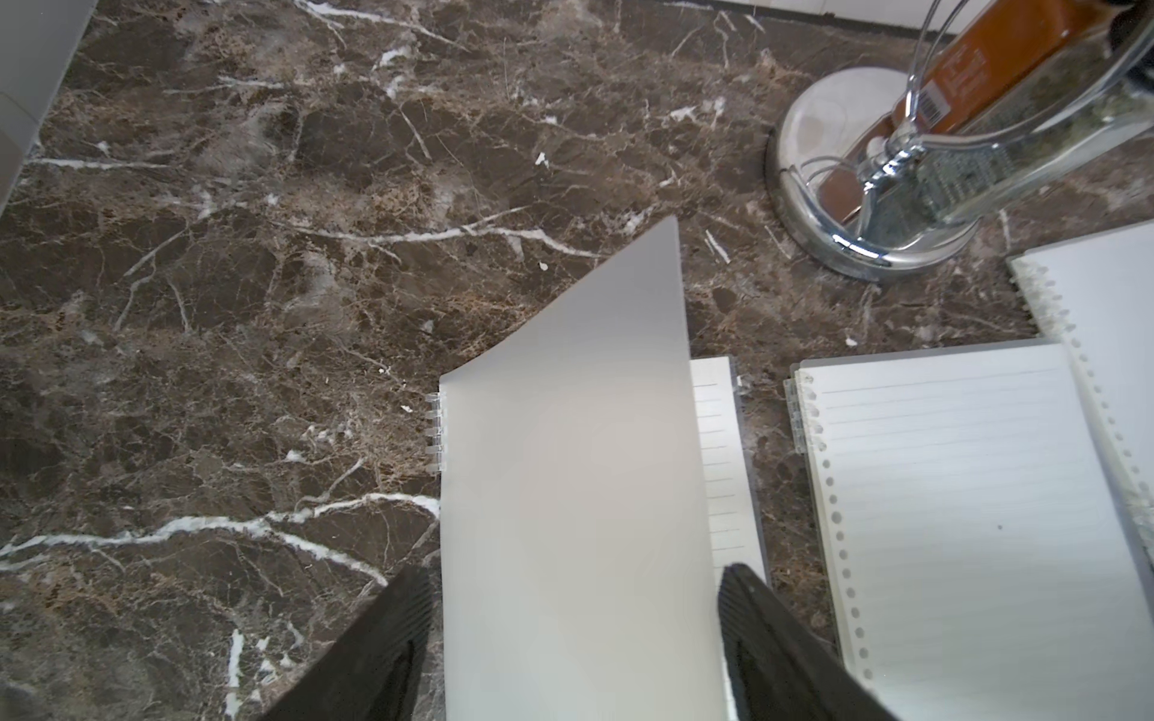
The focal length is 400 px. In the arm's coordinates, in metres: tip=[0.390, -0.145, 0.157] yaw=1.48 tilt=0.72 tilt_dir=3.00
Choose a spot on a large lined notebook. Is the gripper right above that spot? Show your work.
Large lined notebook: pixel (992, 607)
Spot straight below the gripper: (561, 519)
Error right in the picture ≈ 0.244 m
Error up in the picture ≈ -0.044 m
Picture right, in the arm's axes = (cos(yaw), sin(yaw)) = (cos(1.48), sin(1.48)) = (0.091, 0.996)
Picture up, in the arm's axes = (-sin(yaw), cos(yaw)) = (-0.996, 0.091)
Move = error right × picture right + error up × picture up = 0.244 × (0.091, 0.996) + (-0.044) × (-0.996, 0.091) = (0.066, 0.239) m
Target = tip + move = (0.390, -0.145) + (0.066, 0.239) = (0.456, 0.094) m
Distance to move = √(0.066² + 0.239²) = 0.248 m
Lined up (within 0.02 m)? 0.248 ≥ 0.02, so no
